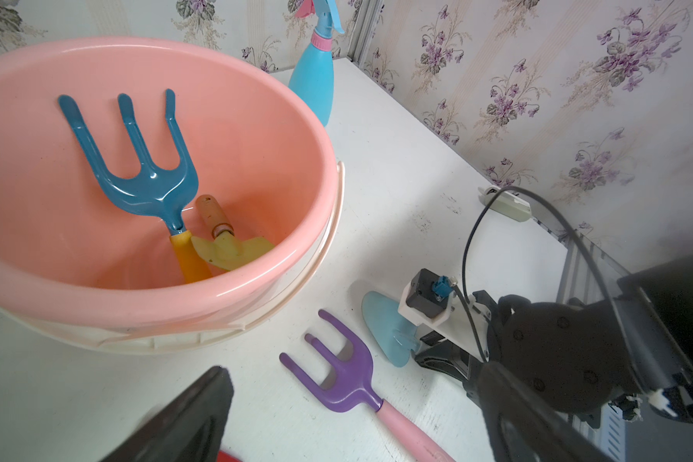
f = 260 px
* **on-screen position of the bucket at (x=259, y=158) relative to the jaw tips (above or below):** above
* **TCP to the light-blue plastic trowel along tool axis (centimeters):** 18
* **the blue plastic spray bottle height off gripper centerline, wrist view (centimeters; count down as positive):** -10
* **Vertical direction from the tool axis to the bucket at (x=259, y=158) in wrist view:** up
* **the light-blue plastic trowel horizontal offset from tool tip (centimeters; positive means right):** 5
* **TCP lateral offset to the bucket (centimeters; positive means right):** -10
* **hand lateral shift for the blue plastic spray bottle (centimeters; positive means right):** -7
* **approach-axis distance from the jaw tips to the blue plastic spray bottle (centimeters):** 41
